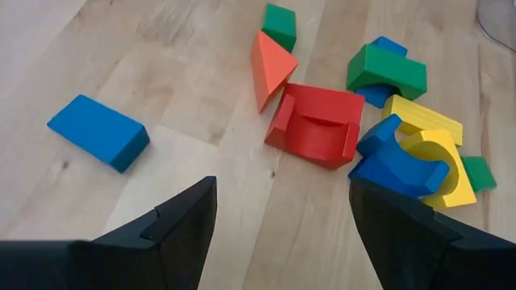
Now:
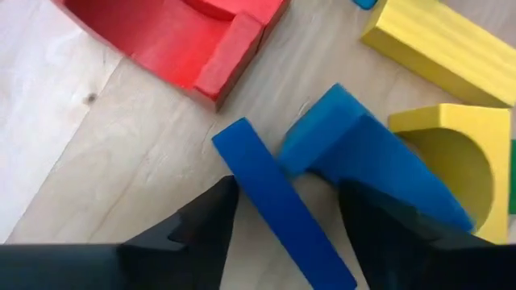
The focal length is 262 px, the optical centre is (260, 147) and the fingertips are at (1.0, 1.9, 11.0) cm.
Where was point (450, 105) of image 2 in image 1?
[425, 131]
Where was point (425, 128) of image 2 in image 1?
[417, 143]
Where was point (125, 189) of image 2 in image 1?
[301, 218]
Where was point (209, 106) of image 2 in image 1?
[335, 167]
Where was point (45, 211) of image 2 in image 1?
[265, 239]
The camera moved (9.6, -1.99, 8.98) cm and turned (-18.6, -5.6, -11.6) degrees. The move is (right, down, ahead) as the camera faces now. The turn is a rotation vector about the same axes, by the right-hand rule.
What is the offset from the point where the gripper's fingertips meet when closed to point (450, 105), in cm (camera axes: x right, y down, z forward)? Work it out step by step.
Match in image 1: (425, 131)
Lens distortion: too large to triangulate
Depth ≈ 9.1 cm
Right of the camera = (x − centre x) × depth ÷ focal length = (450 − 260) × 9.1 ÷ 262 = 6.6 cm
Down from the camera = (y − centre y) × depth ÷ focal length = (105 − 147) × 9.1 ÷ 262 = -1.5 cm
From the fingertips = (right, down, depth) − fingertips = (6.6, -1.5, 9.1) − (1.0, 1.9, 11.0) = (5.6, -3.4, -1.9) cm
Would closing now pinch that exact spot? no
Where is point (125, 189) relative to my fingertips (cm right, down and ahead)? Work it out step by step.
Match in image 1: (301, 218)
Lens distortion: small
With the camera's turn undone = (301, 218) rotated by (18.6, 5.6, 11.6) degrees = (319, 141)
Parallax in x = 319 − 125 = 194 px
Pixels from centre = 319 − 260 = 59 px
Depth = (focal length × move right − pixels from centre × move ahead) ÷ parallax = (262 × 9.6 − 59 × 8.98) ÷ 194 = (2515.2 − 529.82) ÷ 194 = 1985.38 ÷ 194 = 10.2 cm
Right of the camera = (x − centre x) × depth ÷ focal length = (125 − 260) × 10.2 ÷ 262 = -5.3 cm
Down from the camera = (y − centre y) × depth ÷ focal length = (189 − 147) × 10.2 ÷ 262 = 1.6 cm
From the fingertips = (right, down, depth) − fingertips = (-5.3, 1.6, 10.2) − (1.0, 1.9, 11.0) = (-6.3, -0.3, -0.8) cm
Would closing now pinch that exact spot? no
